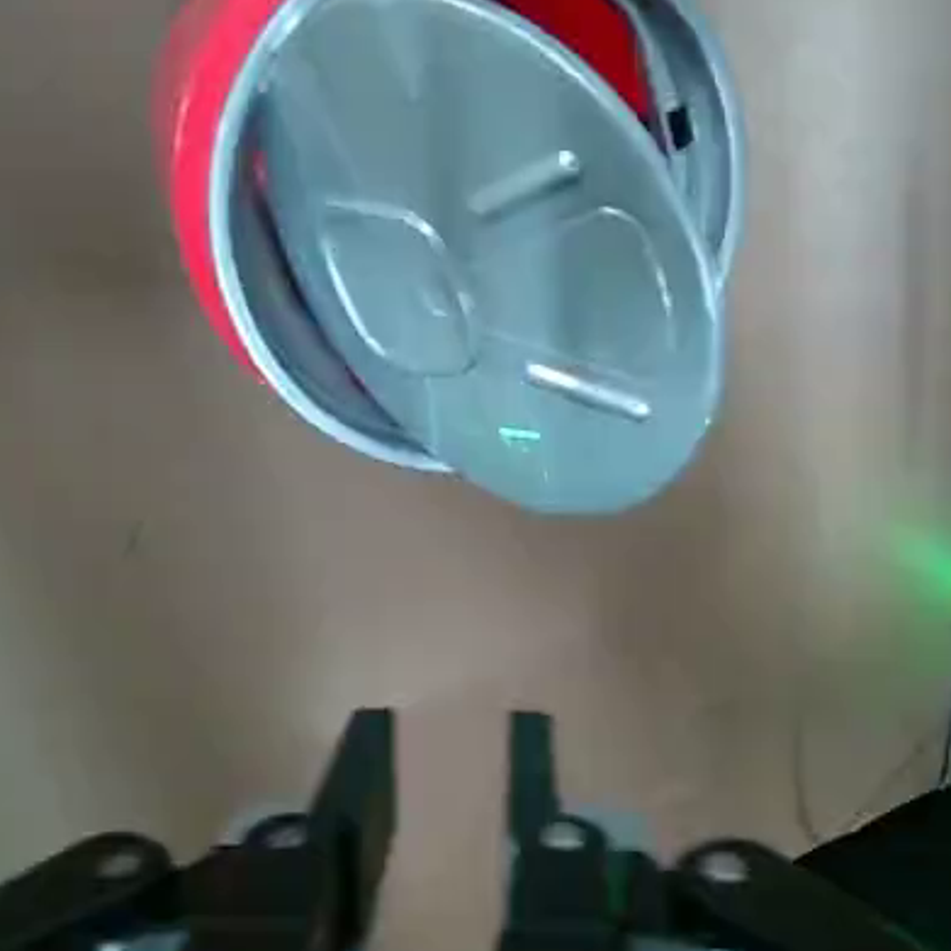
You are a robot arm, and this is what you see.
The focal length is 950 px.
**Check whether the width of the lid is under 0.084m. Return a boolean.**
false

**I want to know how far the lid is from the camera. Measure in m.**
around 0.255m

